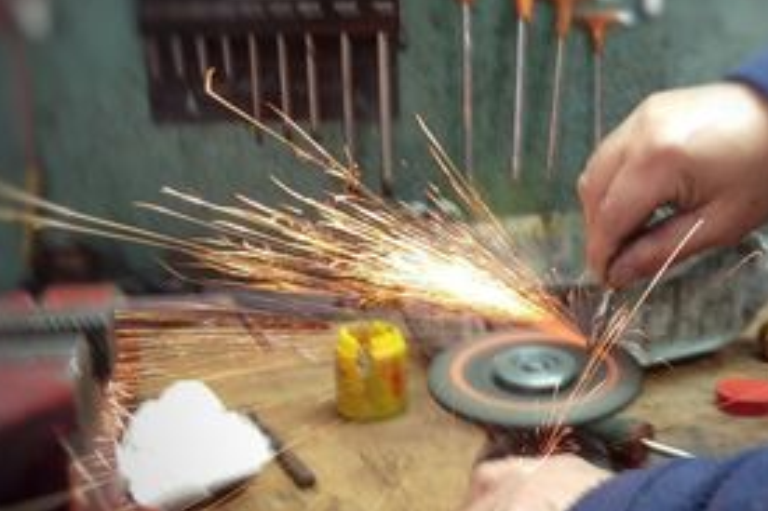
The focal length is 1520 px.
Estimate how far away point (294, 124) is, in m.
0.72
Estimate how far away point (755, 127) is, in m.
0.77
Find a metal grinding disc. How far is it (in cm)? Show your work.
Location: (532, 381)
Opposite edges: (428, 378), (640, 386)
Apparent size = sqrt((640 - 428)^2 + (386 - 378)^2) = 212 px
Real size ≈ 12.1 cm
Depth = focal length * real size / apparent size = 1520 * 12.1 / 212 = 86.8 cm
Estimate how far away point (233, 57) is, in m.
0.67
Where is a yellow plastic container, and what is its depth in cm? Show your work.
Location: (370, 372)
Opposite edges: (370, 322), (370, 420)
Apparent size = 420 - 322 = 98 px
Real size ≈ 6.1 cm
Depth = focal length * real size / apparent size = 1520 * 6.1 / 98 = 94.6 cm
